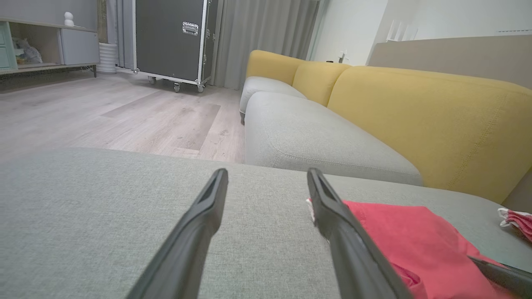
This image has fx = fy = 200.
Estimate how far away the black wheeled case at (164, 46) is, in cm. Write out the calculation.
True span: about 73.8 cm
Edge pixels: (135, 46), (205, 46)
Apparent span = 205 - 135 = 70 px
Distance from the camera = focal length * true span / apparent span = 200 * 73.8 / 70 = 210.9 cm
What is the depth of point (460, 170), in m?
0.62
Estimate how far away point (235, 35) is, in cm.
310.9
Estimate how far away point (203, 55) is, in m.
2.28
